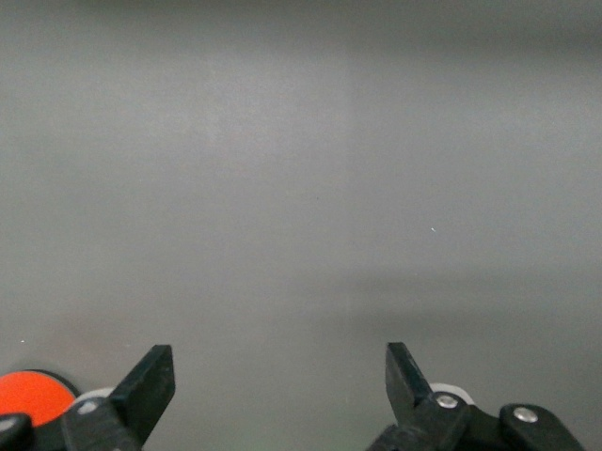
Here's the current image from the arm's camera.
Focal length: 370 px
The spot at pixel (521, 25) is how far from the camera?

Depth: 53.7 cm.

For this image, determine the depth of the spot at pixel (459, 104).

Its depth is about 55.5 cm.

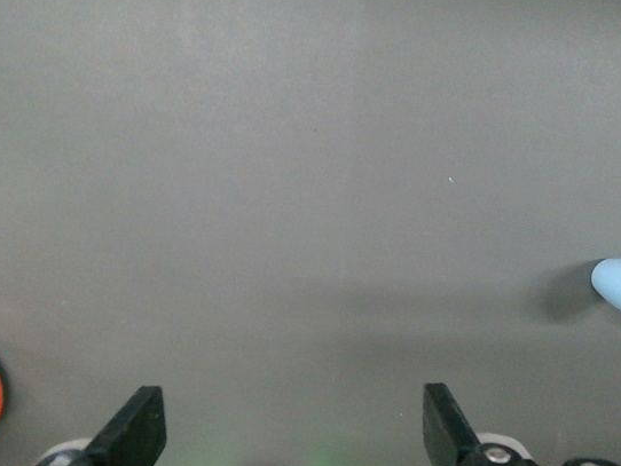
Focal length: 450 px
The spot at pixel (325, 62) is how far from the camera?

Depth: 55.9 cm.

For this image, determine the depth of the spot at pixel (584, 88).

Its depth is about 56.8 cm.

